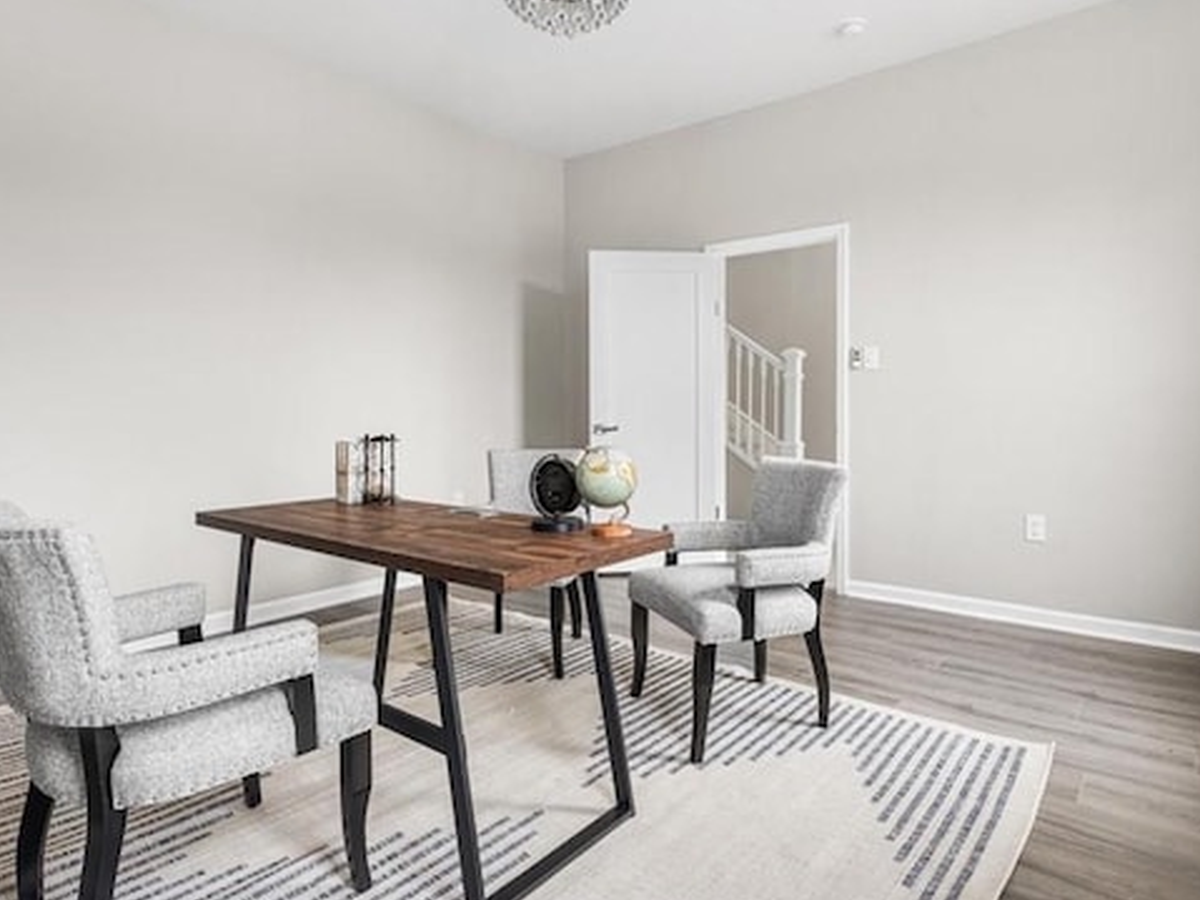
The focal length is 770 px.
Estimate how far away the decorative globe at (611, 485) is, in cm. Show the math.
Edges: (607, 446), (607, 537)
True span ≈ 23.3 cm
Span in pixels = 537 − 446 = 91 px
Distance from the camera = focal length × true span ÷ span in pixels = 770 × 23.3 ÷ 91 = 197.2 cm
